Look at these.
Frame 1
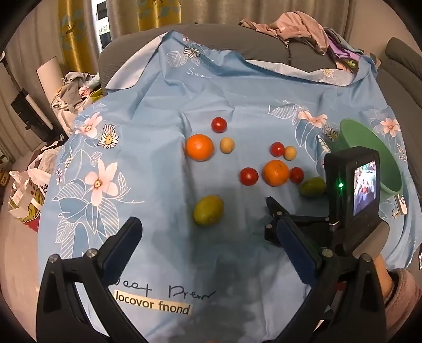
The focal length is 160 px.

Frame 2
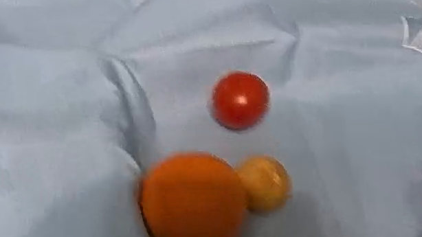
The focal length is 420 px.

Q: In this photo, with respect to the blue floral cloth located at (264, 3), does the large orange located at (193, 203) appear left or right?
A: left
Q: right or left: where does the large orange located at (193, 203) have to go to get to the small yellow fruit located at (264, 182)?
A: right
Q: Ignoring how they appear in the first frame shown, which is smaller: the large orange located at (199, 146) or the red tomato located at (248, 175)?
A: the red tomato
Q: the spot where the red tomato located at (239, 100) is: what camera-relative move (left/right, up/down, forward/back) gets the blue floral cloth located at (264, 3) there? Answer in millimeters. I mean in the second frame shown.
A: left by 13 mm, down by 78 mm, back by 52 mm
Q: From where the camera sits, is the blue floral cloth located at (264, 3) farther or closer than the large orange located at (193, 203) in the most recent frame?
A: farther
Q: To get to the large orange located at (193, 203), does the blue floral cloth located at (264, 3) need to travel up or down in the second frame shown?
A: down
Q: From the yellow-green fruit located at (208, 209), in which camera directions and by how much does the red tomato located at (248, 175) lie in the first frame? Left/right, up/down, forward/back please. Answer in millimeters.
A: right by 57 mm, up by 41 mm, forward by 44 mm
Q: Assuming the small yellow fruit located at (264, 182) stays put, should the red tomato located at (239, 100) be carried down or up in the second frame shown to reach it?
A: down
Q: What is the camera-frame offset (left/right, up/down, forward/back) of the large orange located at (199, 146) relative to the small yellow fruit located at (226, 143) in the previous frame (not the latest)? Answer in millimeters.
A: left by 43 mm, down by 9 mm, back by 17 mm
